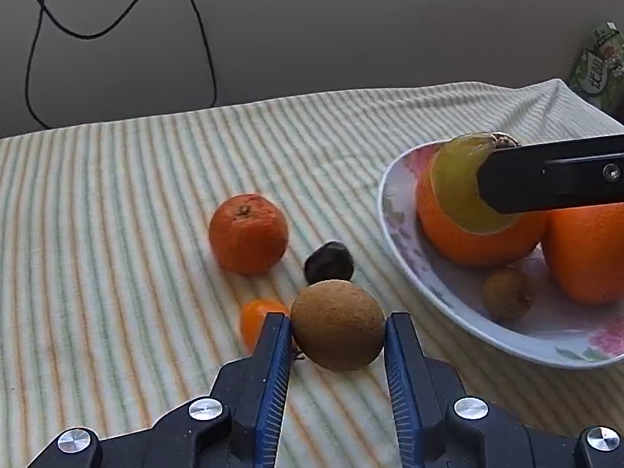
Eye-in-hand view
### If one arm comes in from the left edge of the photo and another from the right, which arm is nearer to the floral plate seen at (x=559, y=332), left or right?
Right

### Dragging the floral plate seen at (x=559, y=332) to the right in the image: toward the centre or away from the centre?
Away from the centre

